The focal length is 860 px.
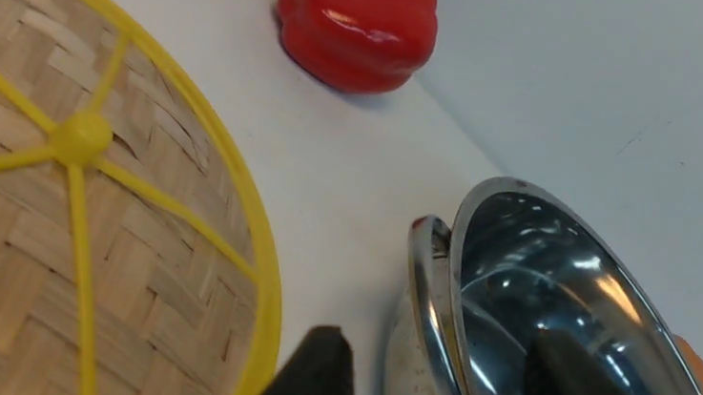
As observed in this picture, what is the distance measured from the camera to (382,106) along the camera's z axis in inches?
21.14

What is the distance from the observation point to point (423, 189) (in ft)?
1.726

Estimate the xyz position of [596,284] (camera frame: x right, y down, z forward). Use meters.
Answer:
(0.143, 0.051, 0.495)

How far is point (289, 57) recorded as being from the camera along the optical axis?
0.474 meters

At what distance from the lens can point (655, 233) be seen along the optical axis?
659 millimetres

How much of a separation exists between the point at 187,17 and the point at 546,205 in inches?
8.25

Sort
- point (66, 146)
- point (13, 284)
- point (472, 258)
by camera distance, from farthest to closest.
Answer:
point (472, 258) → point (66, 146) → point (13, 284)

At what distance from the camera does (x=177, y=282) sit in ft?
0.967

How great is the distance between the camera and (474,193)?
0.394 m

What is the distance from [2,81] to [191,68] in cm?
13.1

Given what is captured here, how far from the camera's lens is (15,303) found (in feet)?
0.801

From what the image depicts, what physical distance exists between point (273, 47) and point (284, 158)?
7.6 cm

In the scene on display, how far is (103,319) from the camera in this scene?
0.263m

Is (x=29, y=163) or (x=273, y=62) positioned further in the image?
(x=273, y=62)

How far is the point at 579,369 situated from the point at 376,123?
424mm

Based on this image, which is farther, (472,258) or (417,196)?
(417,196)

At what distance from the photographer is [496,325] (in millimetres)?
464

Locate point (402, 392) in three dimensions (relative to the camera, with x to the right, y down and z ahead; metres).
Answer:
(0.021, 0.079, 0.350)

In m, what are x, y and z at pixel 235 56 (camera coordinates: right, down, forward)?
(-0.057, -0.070, 0.433)

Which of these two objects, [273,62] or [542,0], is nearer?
[273,62]

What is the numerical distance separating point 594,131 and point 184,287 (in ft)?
1.300

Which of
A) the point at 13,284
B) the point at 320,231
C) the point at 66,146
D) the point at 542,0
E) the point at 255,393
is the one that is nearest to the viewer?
the point at 13,284

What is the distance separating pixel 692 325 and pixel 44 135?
597mm
